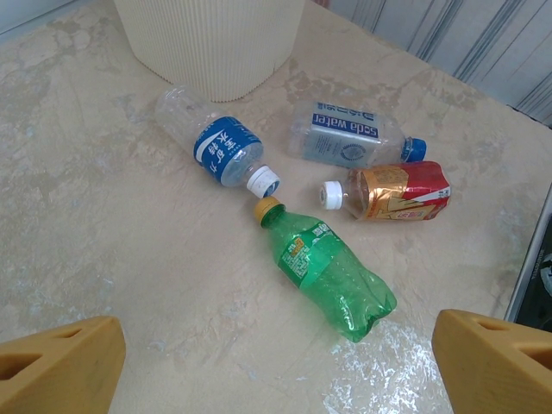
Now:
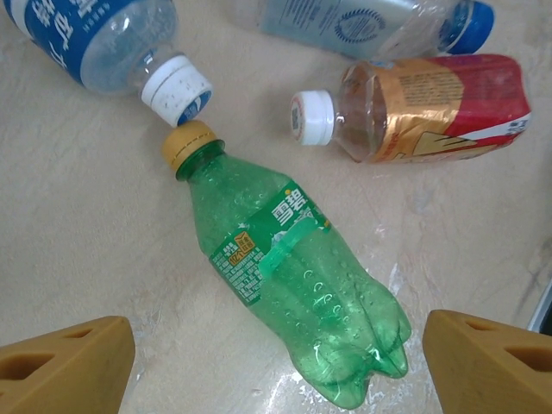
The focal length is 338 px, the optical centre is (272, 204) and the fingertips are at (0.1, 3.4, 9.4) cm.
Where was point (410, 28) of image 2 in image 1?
[379, 151]
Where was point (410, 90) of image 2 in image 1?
[379, 176]
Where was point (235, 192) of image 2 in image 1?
[293, 223]
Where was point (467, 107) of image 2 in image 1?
[411, 184]
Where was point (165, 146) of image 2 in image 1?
[256, 207]
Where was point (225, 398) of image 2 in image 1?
[286, 359]
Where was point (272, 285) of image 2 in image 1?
[314, 264]
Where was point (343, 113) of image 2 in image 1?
[347, 192]
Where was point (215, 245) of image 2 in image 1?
[283, 249]
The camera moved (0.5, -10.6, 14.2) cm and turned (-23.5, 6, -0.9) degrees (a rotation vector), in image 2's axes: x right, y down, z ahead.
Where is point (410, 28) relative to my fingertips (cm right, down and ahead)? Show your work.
Match in image 1: (379, 151)
Lens distortion: small
With the camera's turn undone = (379, 151) rotated by (23.5, -6, 0.9) degrees = (357, -5)
Shift in x = 357 - 410 = -53 px
Pixels from centre = 357 - 272 = 85 px
Depth = (focal length * move right - pixels from centre * move ahead) / shift = (338 * 0.5 - 85 * 14.2) / (-53) = (169 - 1207) / (-53) = -1038 / (-53) = 19.6 cm
Right of the camera ~ 8.2 cm
Down from the camera ~ -10.4 cm
From the fingertips = (right, down, depth) - fingertips = (8.2, -10.4, 19.6) - (0.1, 3.4, 9.4) = (8.1, -13.8, 10.2) cm
Between the fingers? no
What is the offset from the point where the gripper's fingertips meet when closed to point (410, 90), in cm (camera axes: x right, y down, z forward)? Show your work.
Match in image 1: (379, 176)
Lens distortion: small
With the camera's turn undone = (379, 176) rotated by (23.5, -6, 0.9) degrees = (353, 27)
Shift in y = 27 - 90 = -63 px
Pixels from centre = 27 - 204 = -177 px
Depth = (focal length * move down - pixels from centre * move ahead) / shift = (338 * (-10.6) - (-177) * 14.2) / (-63) = (-3582.8 - (-2513.4)) / (-63) = -1069.4 / (-63) = 17.0 cm
Right of the camera = (x - centre x) * depth / focal length = (410 - 272) * 17.0 / 338 = 6.9 cm
Down from the camera = (y - centre y) * depth / focal length = (90 - 204) * 17.0 / 338 = -5.7 cm
From the fingertips = (right, down, depth) - fingertips = (6.9, -5.7, 17.0) - (0.1, 3.4, 9.4) = (6.8, -9.1, 7.6) cm
Between the fingers? no
